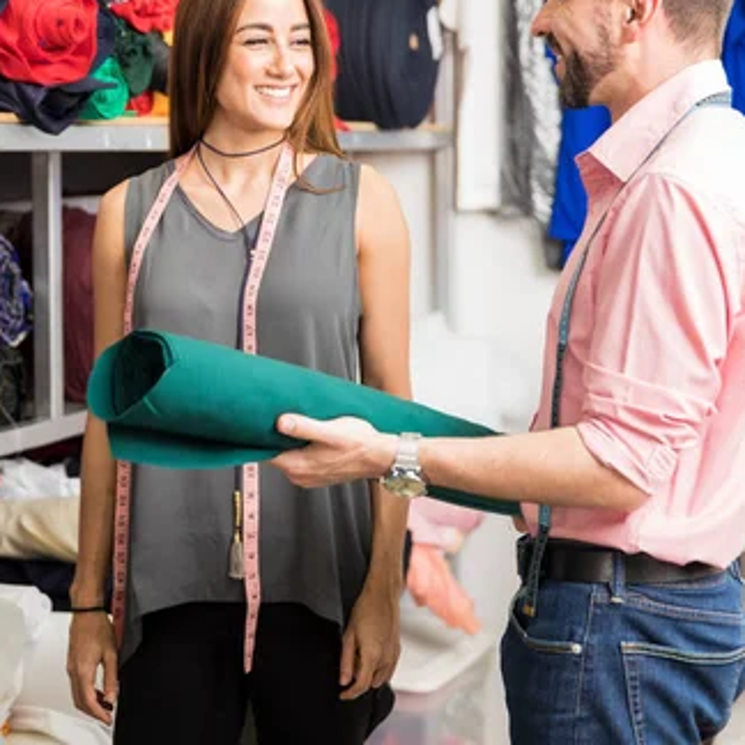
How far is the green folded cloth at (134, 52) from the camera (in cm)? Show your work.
Endpoints: (120, 18), (139, 94)
Actual size ≈ 15.6 cm
Size in pixels = √((139 - 120)² + (94 - 18)²) = 78 px
Focal length ≈ 1640 px
Depth = focal length · actual size / size in pixels = 1640 · 15.6 / 78 = 328.0 cm
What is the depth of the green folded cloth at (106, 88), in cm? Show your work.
Endpoints: (114, 56), (97, 120)
Actual size ≈ 12.8 cm
Size in pixels = √((114 - 97)² + (120 - 56)²) = 66 px
Depth = focal length · actual size / size in pixels = 1640 · 12.8 / 66 = 318.1 cm
